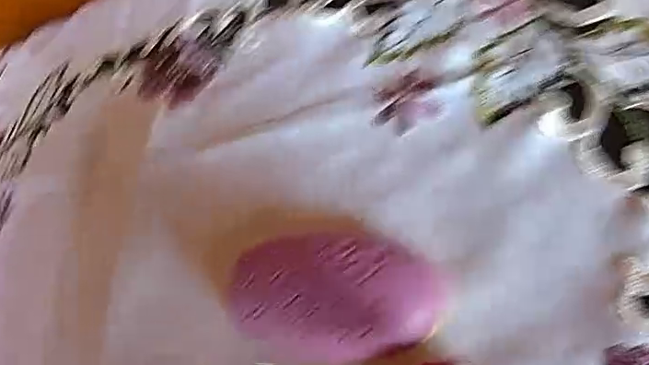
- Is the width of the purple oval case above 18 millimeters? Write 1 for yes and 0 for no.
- 1
